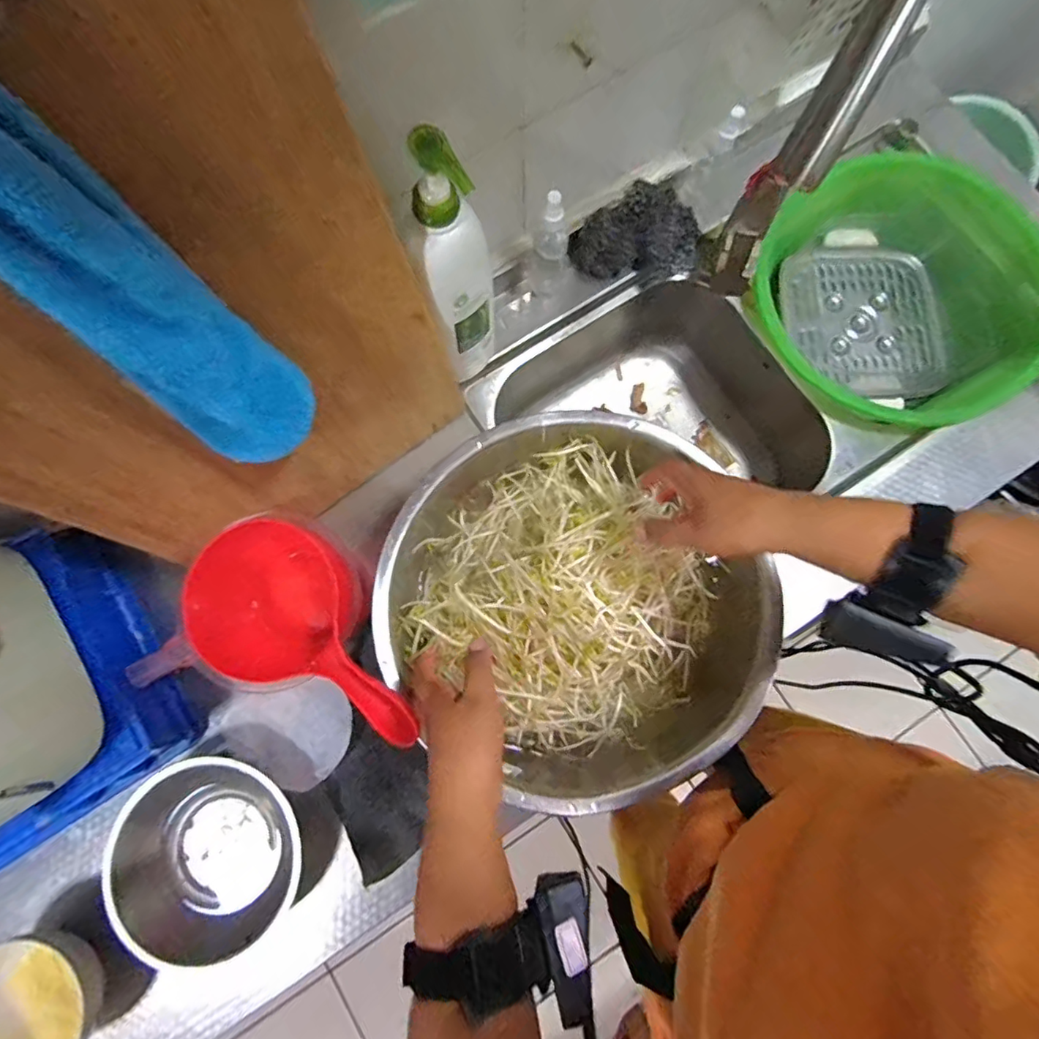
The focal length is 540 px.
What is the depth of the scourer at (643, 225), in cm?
66.7
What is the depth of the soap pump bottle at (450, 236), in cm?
51.5
